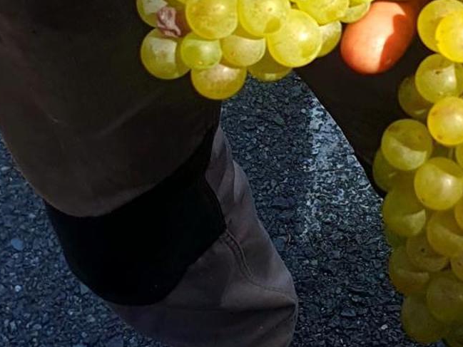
the black knee pad located at (x=145, y=235) depth estimate	5.2 ft
farther from camera (the spot at (x=12, y=276) vs the spot at (x=31, y=24))	the spot at (x=12, y=276)
distance the black knee pad located at (x=145, y=235) to the spot at (x=31, y=24)	0.8 ft
